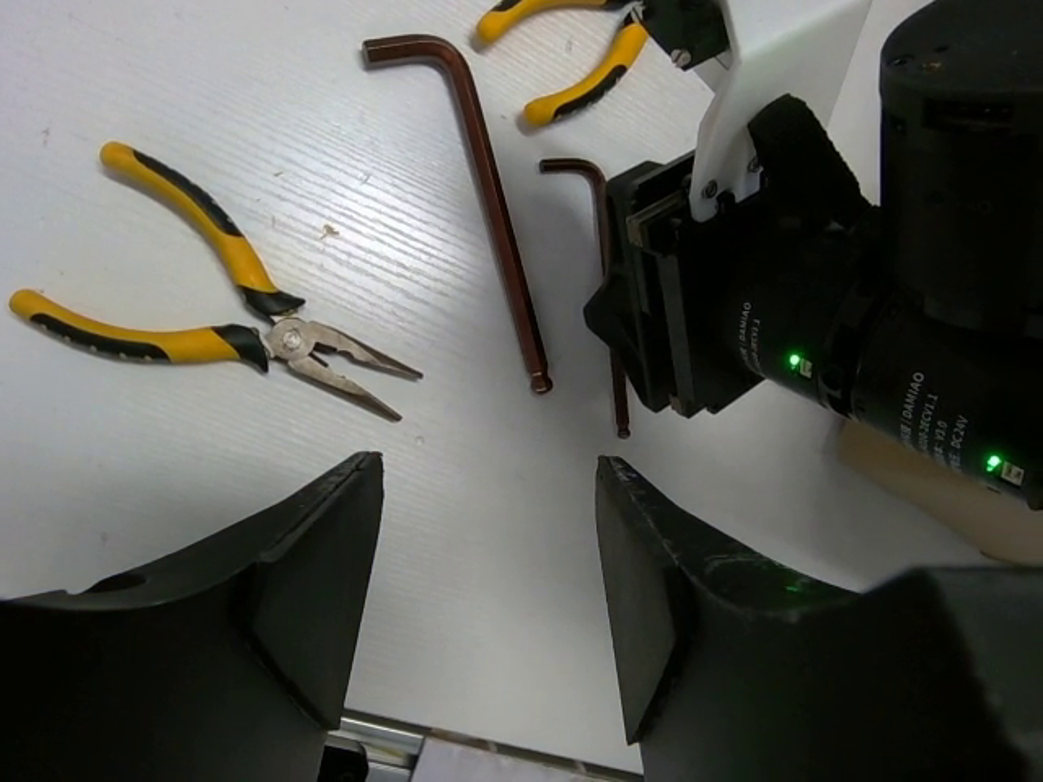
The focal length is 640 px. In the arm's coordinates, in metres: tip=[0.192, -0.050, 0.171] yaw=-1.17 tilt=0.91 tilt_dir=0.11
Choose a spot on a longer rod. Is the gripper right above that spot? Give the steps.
Longer rod: at (486, 196)
Going straight down, the gripper lands at: (382, 424)
Error right in the image ≈ 0.049 m
Error up in the image ≈ 0.108 m
Image right, in the arm's axes = (cos(yaw), sin(yaw)) = (cos(-1.17), sin(-1.17)) = (0.390, -0.921)
Image up, in the arm's axes = (-sin(yaw), cos(yaw)) = (0.921, 0.390)
Move = error right × image right + error up × image up = 0.049 × (0.390, -0.921) + 0.108 × (0.921, 0.390) = (0.119, -0.003) m
Goal = tip + move = (0.192, -0.050) + (0.119, -0.003) = (0.311, -0.053) m
Distance to move = √(0.119² + (-0.003)²) = 0.119 m
Lined up (within 0.02 m)? 0.119 ≥ 0.02, so no
